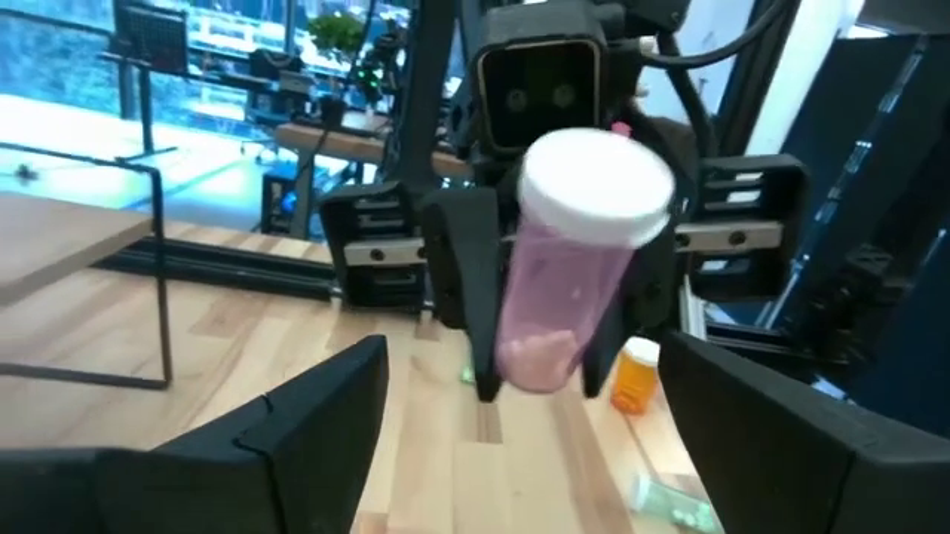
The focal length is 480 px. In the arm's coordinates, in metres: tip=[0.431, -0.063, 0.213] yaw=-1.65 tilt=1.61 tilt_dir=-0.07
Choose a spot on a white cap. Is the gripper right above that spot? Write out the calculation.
White cap: at (594, 187)
Where the gripper would land: (524, 355)
Gap right in the image ≈ 0.003 m
Gap up in the image ≈ -0.010 m (measured in the arm's xy plane; from this camera angle, the point appears above the landing spot)
Image right, in the arm's axes = (cos(yaw), sin(yaw)) = (cos(-1.65), sin(-1.65)) = (-0.079, -0.997)
Image up, in the arm's axes = (-sin(yaw), cos(yaw)) = (0.997, -0.079)
Move = gap right × image right + gap up × image up = 0.003 × (-0.079, -0.997) + (-0.010) × (0.997, -0.079) = (-0.010, -0.002) m
Goal = tip + move = (0.431, -0.063) + (-0.010, -0.002) = (0.421, -0.065) m
Length of the move = √((-0.010)² + (-0.002)²) = 0.010 m
Lined up (within 0.02 m)? 0.010 < 0.02, so yes
